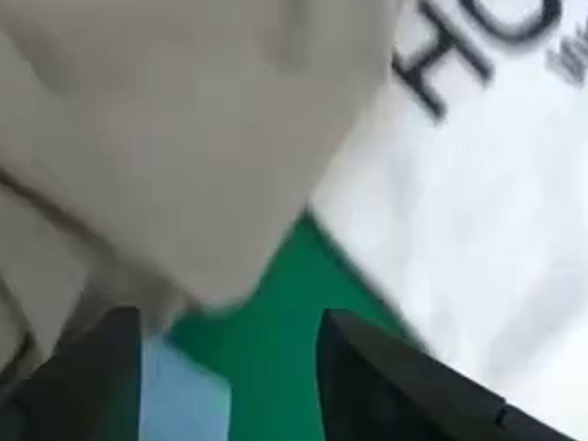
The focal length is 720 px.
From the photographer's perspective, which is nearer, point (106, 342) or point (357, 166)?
point (106, 342)

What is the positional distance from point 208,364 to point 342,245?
50 mm

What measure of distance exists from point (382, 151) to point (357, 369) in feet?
0.428

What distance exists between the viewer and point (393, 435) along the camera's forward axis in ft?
0.266

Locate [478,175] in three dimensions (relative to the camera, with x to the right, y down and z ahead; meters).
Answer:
(0.051, -0.013, 0.219)

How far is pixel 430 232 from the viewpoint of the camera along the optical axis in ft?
0.697

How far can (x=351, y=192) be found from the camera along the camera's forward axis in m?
0.209

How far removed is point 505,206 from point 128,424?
0.156 metres

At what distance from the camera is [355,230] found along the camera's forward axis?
0.208m

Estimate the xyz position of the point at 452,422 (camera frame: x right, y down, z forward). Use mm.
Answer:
(15, 20, 74)

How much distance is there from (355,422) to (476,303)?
5.03 inches

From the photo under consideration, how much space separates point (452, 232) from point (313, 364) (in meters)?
0.055

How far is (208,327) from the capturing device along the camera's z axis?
19.4 centimetres

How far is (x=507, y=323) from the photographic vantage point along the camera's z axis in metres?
0.213

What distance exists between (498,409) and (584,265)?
15.3cm

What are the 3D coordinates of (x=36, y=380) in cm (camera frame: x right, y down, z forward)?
(-2.8, 1.8, 7.5)

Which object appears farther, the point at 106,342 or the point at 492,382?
the point at 492,382

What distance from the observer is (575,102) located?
23.0cm

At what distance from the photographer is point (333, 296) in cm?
20.3

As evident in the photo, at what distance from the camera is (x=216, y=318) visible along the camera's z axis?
19.5cm
